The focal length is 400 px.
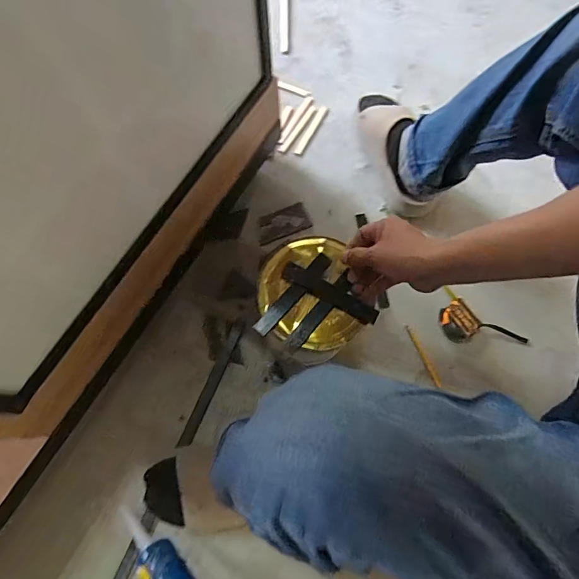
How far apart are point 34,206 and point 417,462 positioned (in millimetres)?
828

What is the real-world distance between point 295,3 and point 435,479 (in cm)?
109.4

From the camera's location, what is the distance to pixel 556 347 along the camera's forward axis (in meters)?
0.72

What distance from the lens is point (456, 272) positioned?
434 millimetres

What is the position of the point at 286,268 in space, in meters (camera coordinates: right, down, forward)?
(-0.005, -0.029, 0.554)

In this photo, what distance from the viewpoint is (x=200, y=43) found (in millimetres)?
600

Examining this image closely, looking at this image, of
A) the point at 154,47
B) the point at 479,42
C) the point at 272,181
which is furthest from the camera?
the point at 479,42

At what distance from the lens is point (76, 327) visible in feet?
1.81

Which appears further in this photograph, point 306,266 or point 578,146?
point 306,266

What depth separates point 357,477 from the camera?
21.0 centimetres

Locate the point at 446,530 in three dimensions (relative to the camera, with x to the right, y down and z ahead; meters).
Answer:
(0.084, 0.129, 0.215)

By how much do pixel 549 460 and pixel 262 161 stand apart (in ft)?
2.30

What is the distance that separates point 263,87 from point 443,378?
23.22 inches

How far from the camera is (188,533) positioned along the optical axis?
0.62 meters

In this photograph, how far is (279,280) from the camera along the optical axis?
0.55 m

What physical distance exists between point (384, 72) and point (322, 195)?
35.7cm

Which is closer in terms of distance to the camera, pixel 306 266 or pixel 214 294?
pixel 306 266

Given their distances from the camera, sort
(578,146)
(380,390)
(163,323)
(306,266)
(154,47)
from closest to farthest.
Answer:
(380,390) < (578,146) < (306,266) < (154,47) < (163,323)

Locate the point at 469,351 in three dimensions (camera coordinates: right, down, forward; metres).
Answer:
(0.330, 0.114, 0.736)

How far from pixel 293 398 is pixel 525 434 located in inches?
7.05

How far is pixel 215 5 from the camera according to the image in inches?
21.67

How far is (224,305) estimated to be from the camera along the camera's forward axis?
0.76 metres

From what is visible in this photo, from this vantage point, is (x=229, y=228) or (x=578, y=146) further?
(x=229, y=228)
